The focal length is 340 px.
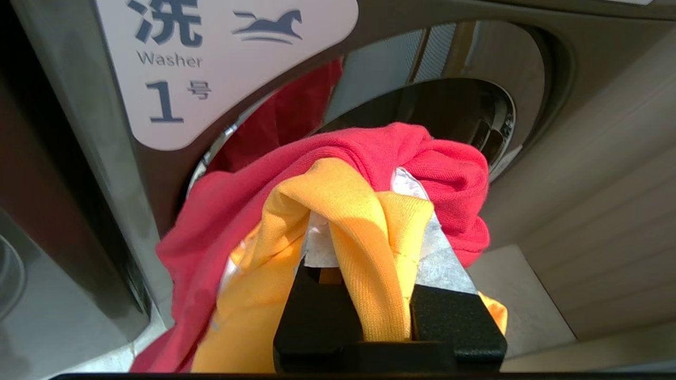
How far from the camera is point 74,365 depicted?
0.73m

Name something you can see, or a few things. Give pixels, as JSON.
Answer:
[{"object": "orange cloth", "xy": [369, 275]}]

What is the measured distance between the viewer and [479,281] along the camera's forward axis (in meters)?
1.20
